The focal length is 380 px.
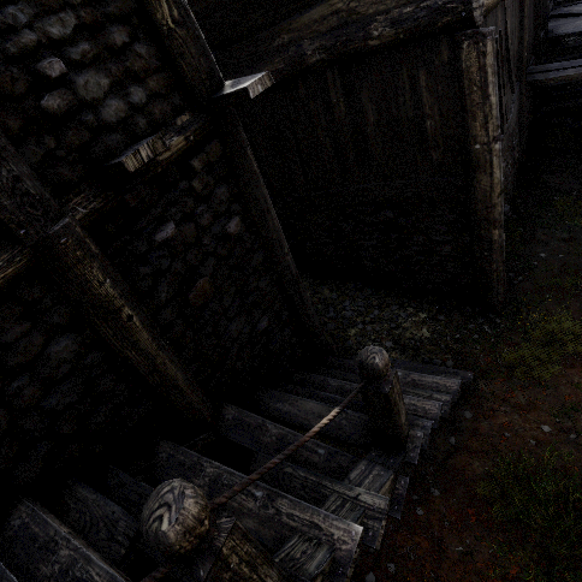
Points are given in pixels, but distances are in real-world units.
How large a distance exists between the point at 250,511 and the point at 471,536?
3.54m

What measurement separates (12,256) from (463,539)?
586 centimetres

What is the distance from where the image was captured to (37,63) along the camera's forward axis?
2.89 metres

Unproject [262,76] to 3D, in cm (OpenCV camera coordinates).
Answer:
(-31, -221, 410)

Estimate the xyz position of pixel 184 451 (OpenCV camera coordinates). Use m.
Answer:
(-1.05, 1.58, 3.65)

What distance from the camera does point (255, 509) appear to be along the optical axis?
297 cm

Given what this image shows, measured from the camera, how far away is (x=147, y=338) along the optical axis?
11.8 feet

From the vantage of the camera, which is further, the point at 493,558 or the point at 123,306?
the point at 493,558

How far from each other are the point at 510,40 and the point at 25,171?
877 centimetres

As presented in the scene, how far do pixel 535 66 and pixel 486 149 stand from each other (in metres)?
6.26

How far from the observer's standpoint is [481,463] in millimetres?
5515

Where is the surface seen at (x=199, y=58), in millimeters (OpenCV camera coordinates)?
(-950, -2352, 3997)

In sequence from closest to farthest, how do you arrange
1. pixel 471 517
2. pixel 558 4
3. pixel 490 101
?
pixel 471 517 < pixel 490 101 < pixel 558 4

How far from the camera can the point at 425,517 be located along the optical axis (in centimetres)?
515

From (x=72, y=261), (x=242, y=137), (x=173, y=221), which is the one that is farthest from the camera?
(x=242, y=137)

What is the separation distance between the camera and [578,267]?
792 cm

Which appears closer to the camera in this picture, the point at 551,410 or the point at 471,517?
the point at 471,517

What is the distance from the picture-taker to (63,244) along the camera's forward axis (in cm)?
292

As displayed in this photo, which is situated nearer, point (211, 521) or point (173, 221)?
point (211, 521)

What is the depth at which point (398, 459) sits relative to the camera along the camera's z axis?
12.3ft

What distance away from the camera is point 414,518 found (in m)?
5.15

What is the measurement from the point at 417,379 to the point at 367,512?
3.35m

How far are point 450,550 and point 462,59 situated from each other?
21.4ft
